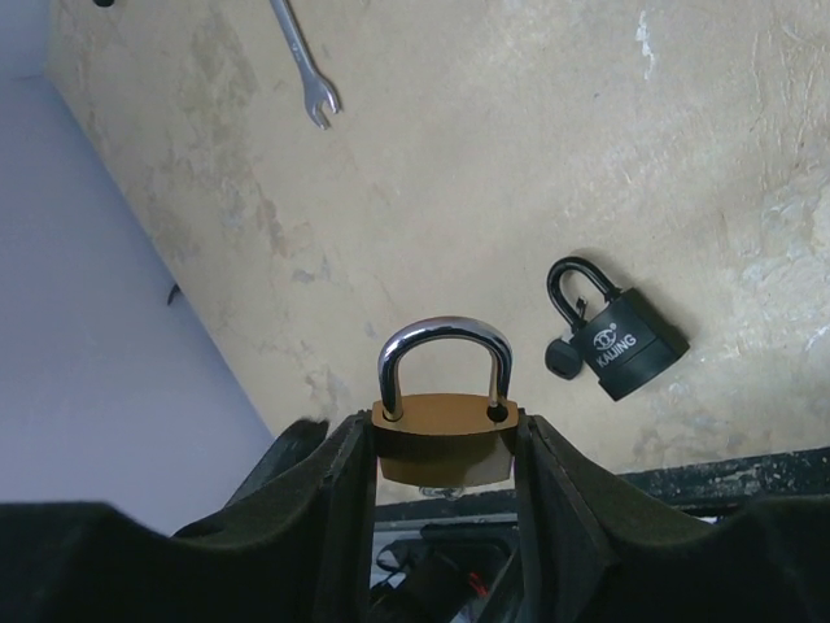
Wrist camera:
Q1. If the black padlock at pixel (627, 343) were nudged slightly to the right from the camera's view, would the black padlock at pixel (627, 343) and the silver shackle end up closer together or further apart?
A1. further apart

Q2. Looking from the bottom of the picture upward, is the brass padlock at pixel (444, 434) seen earlier than the silver shackle?
A2. yes

Q3. If a laser pointer's dot moved from the black padlock at pixel (627, 343) to the silver shackle on a screen displaying this picture, would it travel left or right?
A3. left

Q4. Which is safer from a crop that removes the bottom part of the photo, the brass padlock at pixel (444, 434) or the silver shackle?
A4. the silver shackle

Q5. Suppose someone stood far beyond both objects, looking straight back toward the camera. Which would be farther from them, the black padlock at pixel (627, 343) or the silver shackle?
A5. the silver shackle

